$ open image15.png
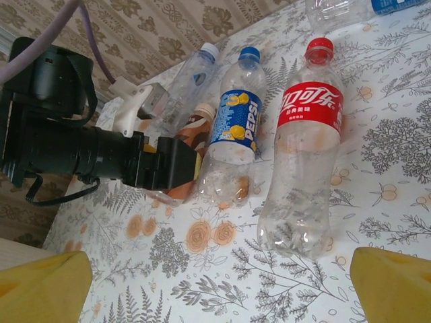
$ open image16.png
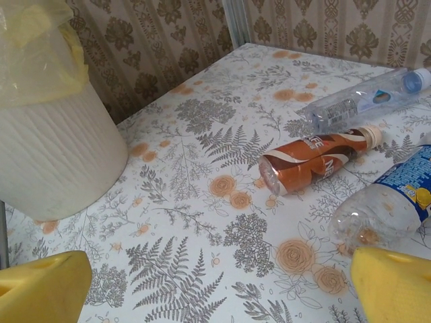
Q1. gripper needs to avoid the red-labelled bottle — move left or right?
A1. Left

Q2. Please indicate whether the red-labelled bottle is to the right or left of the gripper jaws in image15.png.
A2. Right

